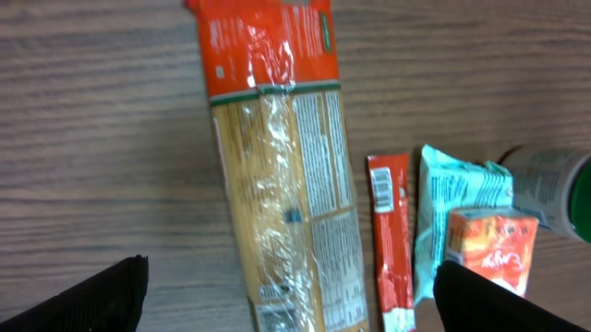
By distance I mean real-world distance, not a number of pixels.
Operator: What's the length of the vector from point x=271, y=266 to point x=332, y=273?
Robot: The direct distance between point x=271, y=266 and point x=332, y=273 works out to 4.0 centimetres.
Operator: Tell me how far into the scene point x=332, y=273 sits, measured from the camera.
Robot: From the look of it, point x=332, y=273 is 19.4 centimetres from the camera.
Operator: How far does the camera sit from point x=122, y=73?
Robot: The z-distance from the camera to point x=122, y=73 is 18.1 centimetres.
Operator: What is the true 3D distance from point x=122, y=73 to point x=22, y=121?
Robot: Taking depth into account, point x=122, y=73 and point x=22, y=121 are 6.2 centimetres apart.
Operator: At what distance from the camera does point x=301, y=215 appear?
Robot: Measured from the camera, point x=301, y=215 is 18.5 centimetres away.
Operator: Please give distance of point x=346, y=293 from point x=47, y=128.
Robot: The direct distance between point x=346, y=293 and point x=47, y=128 works out to 21.2 centimetres.
